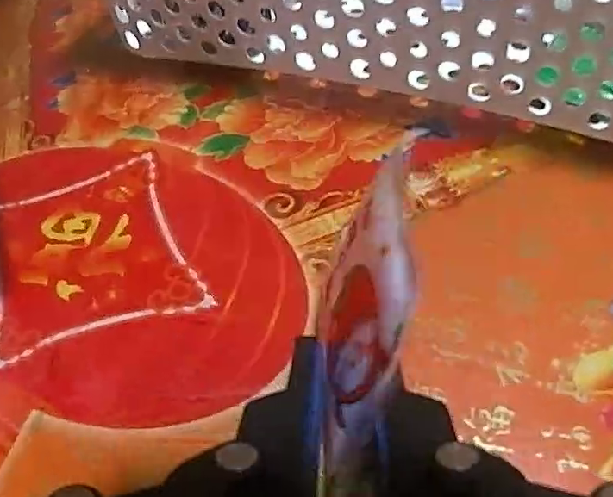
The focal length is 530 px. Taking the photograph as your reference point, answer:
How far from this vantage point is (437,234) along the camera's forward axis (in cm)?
16.9

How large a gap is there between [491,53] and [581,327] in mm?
93

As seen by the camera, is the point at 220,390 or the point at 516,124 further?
the point at 516,124

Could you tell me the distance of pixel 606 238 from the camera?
160mm

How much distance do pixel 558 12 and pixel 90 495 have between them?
16.9 centimetres

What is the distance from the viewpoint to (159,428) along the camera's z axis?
139 mm

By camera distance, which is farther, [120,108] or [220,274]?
[120,108]

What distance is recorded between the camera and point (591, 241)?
6.28 inches

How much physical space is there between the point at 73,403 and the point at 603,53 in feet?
0.647

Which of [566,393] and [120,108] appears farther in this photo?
[120,108]

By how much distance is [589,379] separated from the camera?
0.132 m

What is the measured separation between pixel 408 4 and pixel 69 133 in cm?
16.1

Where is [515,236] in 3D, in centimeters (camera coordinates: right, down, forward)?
(6.8, -0.3, 16.5)

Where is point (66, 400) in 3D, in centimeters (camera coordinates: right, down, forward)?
(-7.3, 4.7, 14.5)

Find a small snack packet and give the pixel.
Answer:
(374,288)

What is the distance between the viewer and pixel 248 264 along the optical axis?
0.558ft

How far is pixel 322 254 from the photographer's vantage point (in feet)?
0.555

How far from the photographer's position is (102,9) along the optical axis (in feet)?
1.002
